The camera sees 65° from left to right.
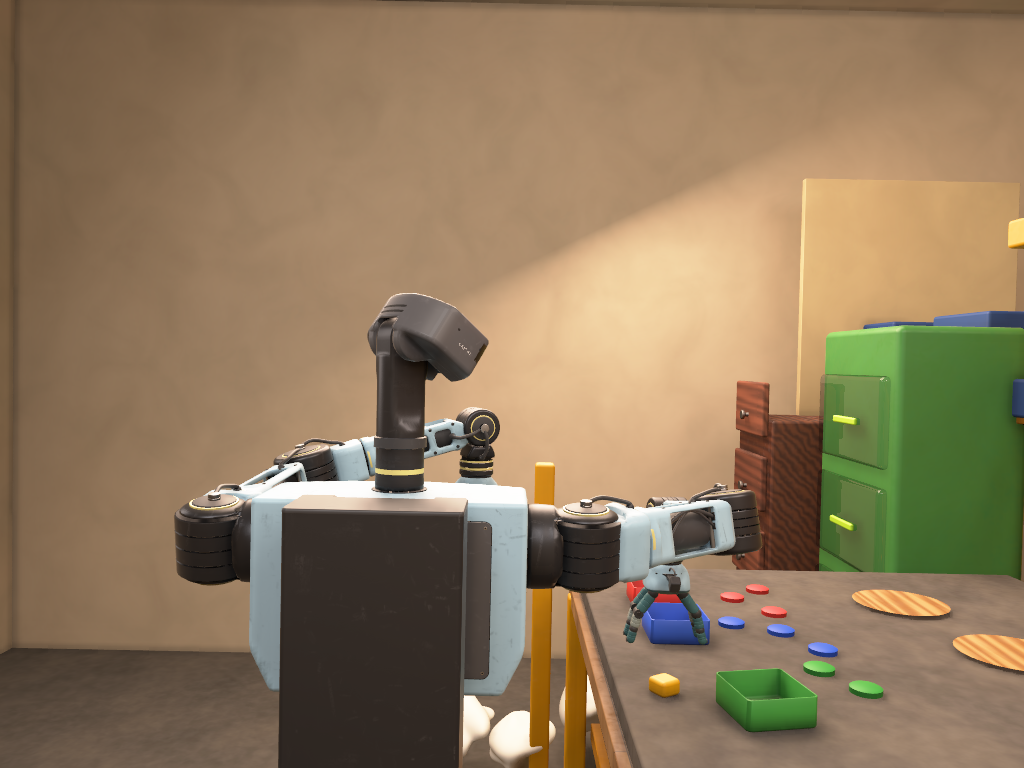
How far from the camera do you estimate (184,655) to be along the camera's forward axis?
3929mm

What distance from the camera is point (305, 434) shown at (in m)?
3.959

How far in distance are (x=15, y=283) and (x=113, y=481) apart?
1.077 meters

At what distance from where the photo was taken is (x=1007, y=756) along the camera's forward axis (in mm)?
1277

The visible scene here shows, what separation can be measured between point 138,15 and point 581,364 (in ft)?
8.976

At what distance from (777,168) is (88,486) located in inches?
146.39

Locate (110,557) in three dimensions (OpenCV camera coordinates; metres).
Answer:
(-1.980, 0.855, 3.974)

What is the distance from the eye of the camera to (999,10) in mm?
3877

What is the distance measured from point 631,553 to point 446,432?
47.2 cm

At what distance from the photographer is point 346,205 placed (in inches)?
154.76

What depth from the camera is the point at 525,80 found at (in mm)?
3916

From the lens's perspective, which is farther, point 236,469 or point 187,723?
point 236,469

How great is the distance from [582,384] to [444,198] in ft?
3.711

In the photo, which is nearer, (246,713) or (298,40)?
(246,713)

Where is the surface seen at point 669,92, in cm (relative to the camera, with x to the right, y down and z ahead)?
(76.6, -141.7, 391.9)

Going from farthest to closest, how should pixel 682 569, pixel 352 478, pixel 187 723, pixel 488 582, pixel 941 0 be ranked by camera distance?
1. pixel 941 0
2. pixel 187 723
3. pixel 682 569
4. pixel 352 478
5. pixel 488 582

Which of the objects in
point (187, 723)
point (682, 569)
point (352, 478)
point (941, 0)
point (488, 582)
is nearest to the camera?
point (488, 582)

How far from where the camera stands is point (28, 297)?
12.928 ft

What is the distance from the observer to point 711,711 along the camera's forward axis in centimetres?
142.1

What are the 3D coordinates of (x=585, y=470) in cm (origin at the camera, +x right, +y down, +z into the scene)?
(36.2, 42.6, 396.6)

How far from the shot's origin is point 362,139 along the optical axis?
392.3cm

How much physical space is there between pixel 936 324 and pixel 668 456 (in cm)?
140.7

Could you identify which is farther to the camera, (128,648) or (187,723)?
(128,648)
